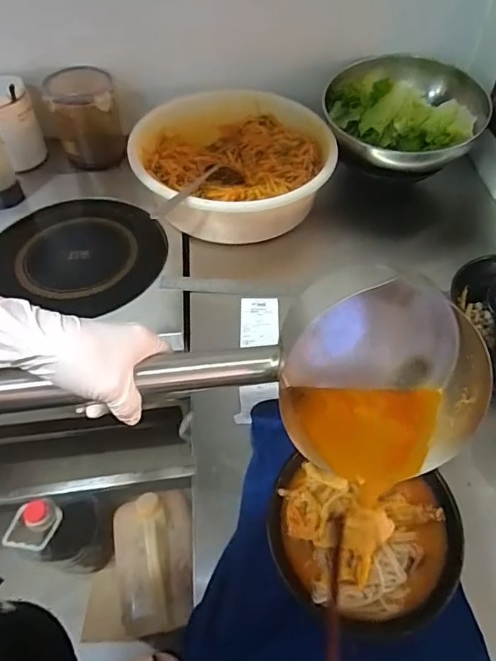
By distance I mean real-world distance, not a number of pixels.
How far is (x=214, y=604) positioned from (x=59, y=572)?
35.94 inches

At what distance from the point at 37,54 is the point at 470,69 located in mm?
876

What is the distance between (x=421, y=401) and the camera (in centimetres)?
52.5

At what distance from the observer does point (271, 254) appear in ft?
2.858

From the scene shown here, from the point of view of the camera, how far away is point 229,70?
85.6cm

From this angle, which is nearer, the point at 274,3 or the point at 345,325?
the point at 345,325

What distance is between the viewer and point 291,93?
3.143 feet

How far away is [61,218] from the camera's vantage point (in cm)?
89.5

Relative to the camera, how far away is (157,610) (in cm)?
97.4

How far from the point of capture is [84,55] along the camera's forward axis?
84.7 centimetres

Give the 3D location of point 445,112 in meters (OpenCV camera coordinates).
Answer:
(0.368, -0.407, 0.837)

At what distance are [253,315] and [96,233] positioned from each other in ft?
1.147

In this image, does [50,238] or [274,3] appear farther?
[50,238]

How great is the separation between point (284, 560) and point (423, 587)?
13.8cm

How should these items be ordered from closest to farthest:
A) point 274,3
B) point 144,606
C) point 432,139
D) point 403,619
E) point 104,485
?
point 403,619, point 274,3, point 432,139, point 144,606, point 104,485

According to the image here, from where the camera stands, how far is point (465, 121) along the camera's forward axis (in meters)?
0.843

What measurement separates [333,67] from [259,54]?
19.1 centimetres

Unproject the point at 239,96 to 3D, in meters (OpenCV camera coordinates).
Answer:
(-0.015, -0.467, 0.927)

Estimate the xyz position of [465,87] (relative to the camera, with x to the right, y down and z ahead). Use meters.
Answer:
(0.386, -0.432, 0.790)

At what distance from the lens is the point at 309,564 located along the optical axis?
497 mm

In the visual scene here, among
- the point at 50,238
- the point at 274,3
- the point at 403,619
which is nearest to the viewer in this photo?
the point at 403,619

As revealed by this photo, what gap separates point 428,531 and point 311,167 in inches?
23.53

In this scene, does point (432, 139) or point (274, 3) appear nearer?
point (274, 3)
